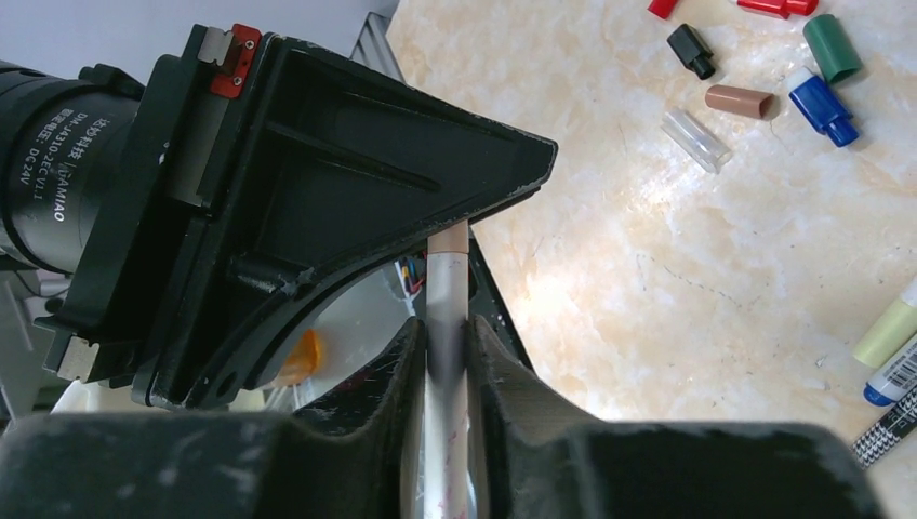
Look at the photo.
How long is the blue pen cap at pixel <813, 97> in reality? (in inches)
That's around 1.7 inches.
What's the camera depth reading for the blue pen cap at pixel <813, 97>? (in inches)
Close to 8.3 inches.
